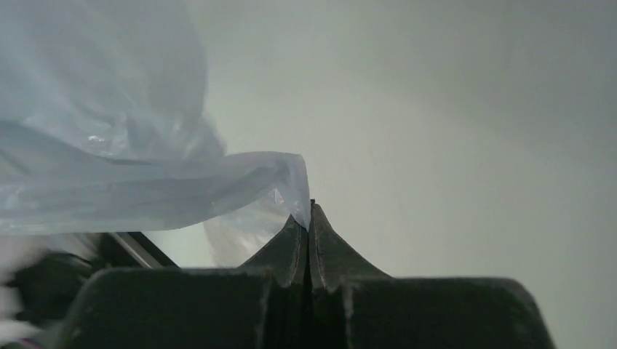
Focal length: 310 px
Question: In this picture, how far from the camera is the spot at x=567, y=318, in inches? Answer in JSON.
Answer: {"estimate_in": 11}

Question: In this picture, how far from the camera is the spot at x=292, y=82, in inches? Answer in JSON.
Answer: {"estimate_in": 16}

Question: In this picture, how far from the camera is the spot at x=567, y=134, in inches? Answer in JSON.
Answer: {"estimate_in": 11}

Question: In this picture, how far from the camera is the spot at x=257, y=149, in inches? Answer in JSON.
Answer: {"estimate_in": 17}

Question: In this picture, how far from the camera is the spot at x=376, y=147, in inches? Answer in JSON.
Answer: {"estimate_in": 14}

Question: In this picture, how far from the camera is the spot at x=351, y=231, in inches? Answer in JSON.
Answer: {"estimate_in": 14}

